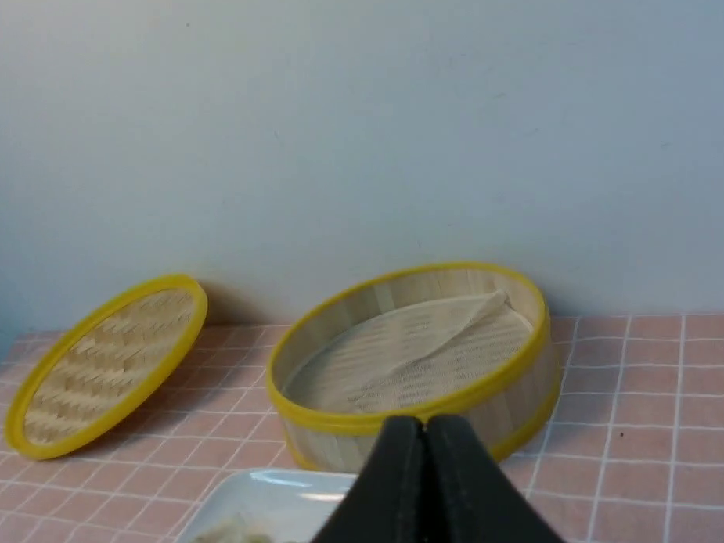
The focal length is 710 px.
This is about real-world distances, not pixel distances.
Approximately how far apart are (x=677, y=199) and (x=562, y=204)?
0.331ft

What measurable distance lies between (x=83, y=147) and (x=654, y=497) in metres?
0.737

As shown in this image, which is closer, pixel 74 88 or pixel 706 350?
pixel 706 350

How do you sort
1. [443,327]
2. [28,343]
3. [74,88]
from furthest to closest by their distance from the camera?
[28,343], [74,88], [443,327]

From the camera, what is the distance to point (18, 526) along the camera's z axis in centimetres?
66.5

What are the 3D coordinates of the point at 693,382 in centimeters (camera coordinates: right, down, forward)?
(27.1, 9.1, 56.7)

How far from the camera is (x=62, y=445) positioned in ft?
2.406

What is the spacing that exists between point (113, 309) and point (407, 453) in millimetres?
878

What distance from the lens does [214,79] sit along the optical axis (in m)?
0.760

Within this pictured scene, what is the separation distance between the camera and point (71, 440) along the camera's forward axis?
72.9 cm

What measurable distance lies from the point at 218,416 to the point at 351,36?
400 millimetres

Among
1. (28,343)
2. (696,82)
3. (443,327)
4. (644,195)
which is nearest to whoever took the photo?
(696,82)

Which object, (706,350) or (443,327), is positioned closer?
(706,350)

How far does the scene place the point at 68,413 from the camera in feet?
2.654

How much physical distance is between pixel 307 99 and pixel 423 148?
0.130 meters

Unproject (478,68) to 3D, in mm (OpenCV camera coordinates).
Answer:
(105, -183, 640)

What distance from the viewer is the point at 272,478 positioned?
0.584 metres

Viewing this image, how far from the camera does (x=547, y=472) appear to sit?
1.727ft

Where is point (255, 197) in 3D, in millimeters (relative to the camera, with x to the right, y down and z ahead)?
(-120, -84, 812)

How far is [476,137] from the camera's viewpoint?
67.0 cm

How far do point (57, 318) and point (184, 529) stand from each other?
60.8 centimetres

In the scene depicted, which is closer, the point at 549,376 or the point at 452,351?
the point at 549,376

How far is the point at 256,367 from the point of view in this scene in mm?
812
